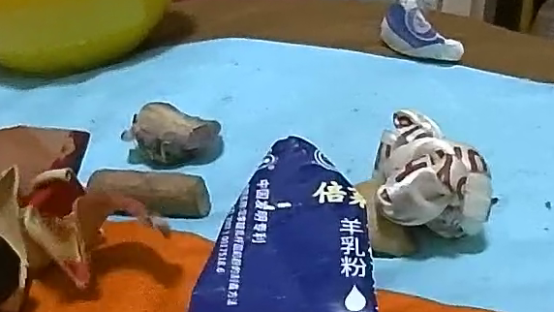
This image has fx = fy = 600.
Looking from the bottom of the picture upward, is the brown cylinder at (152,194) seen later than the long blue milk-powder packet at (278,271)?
Yes.
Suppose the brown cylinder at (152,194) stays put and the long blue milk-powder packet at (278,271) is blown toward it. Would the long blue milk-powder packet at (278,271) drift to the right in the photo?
No.
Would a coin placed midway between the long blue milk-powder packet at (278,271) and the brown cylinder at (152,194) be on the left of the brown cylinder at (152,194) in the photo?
No.
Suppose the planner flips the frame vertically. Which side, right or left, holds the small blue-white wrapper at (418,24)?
Right.
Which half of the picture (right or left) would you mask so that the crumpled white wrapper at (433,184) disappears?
Right.
